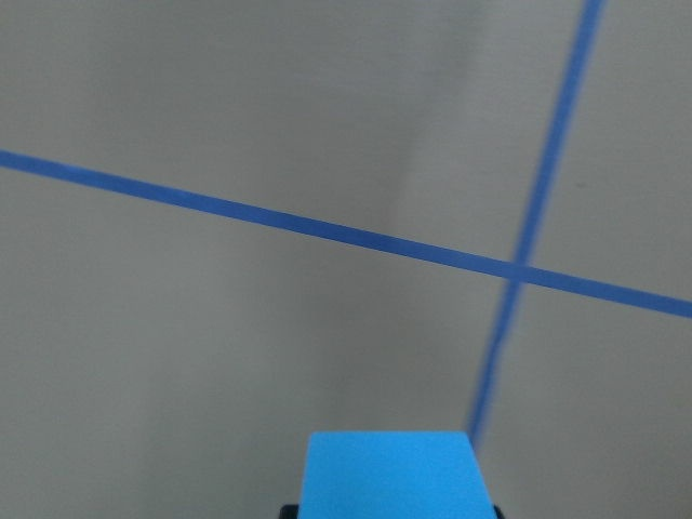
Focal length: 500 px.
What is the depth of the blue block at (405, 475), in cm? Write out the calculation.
Actual size: about 4.8 cm
Endpoints: (304, 475), (480, 475)
Size in pixels = 480 - 304 = 176 px
Depth = focal length * actual size / size in pixels = 500 * 4.8 / 176 = 13.6 cm
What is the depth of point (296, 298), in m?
0.305
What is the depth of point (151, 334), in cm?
31.8
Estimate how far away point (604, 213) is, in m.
0.280
